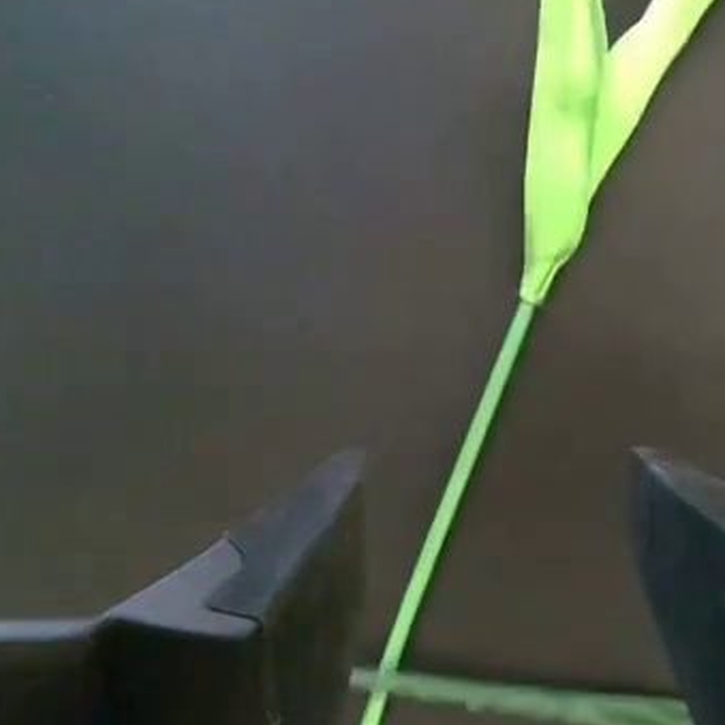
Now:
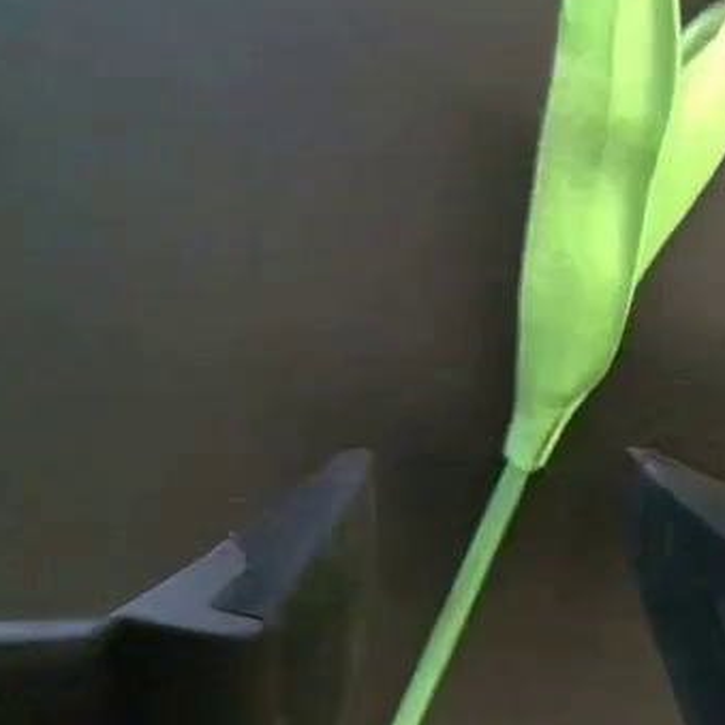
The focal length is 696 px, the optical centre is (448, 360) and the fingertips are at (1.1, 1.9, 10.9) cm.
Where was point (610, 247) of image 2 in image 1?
[574, 156]
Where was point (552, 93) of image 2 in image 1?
[536, 71]
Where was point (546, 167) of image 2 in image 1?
[534, 114]
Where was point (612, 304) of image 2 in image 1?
[578, 193]
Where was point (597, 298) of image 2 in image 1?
[568, 183]
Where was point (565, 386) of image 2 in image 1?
[553, 248]
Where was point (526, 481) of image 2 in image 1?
[529, 320]
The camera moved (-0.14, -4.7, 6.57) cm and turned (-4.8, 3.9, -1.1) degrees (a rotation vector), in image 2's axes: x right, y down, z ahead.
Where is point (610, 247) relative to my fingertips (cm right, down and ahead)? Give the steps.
Same point in image 1: (574, 156)
Lens distortion: small
Without the rotation = (574, 156) rotated by (4.8, -3.9, 1.1) degrees = (533, 95)
Disparity in y = 95 − 247 = -152 px
Pixels from centre = 95 − 360 = -265 px
Depth = (focal length × move down − pixels from centre × move ahead) ÷ disparity = (696 × (-4.7) − (-265) × 6.57) ÷ (-152) = (-3271.2 − (-1741.05)) ÷ (-152) = -1530.15 ÷ (-152) = 10.1 cm
Right of the camera = (x − centre x) × depth ÷ focal length = (610 − 448) × 10.1 ÷ 696 = 2.4 cm
Down from the camera = (y − centre y) × depth ÷ focal length = (247 − 360) × 10.1 ÷ 696 = -1.6 cm
Offset = (right, down, depth) − fingertips = (2.4, -1.6, 10.1) − (1.1, 1.9, 10.9) = (1.3, -3.5, -0.8) cm
If I closed now, would that point be between the fingertips? no
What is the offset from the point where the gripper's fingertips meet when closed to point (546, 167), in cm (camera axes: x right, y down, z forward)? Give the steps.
Same point in image 1: (534, 114)
Lens distortion: small
Without the rotation = (534, 114) rotated by (4.8, -3.9, 1.1) degrees = (494, 49)
Disparity in y = 49 − 167 = -118 px
Pixels from centre = 49 − 360 = -311 px
Depth = (focal length × move down − pixels from centre × move ahead) ÷ disparity = (696 × (-4.7) − (-311) × 6.57) ÷ (-118) = (-3271.2 − (-2043.27)) ÷ (-118) = -1227.93 ÷ (-118) = 10.4 cm
Right of the camera = (x − centre x) × depth ÷ focal length = (546 − 448) × 10.4 ÷ 696 = 1.5 cm
Down from the camera = (y − centre y) × depth ÷ focal length = (167 − 360) × 10.4 ÷ 696 = -2.9 cm
Offset = (right, down, depth) − fingertips = (1.5, -2.9, 10.4) − (1.1, 1.9, 10.9) = (0.4, -4.8, -0.5) cm
If I closed now, would that point be between the fingertips? no
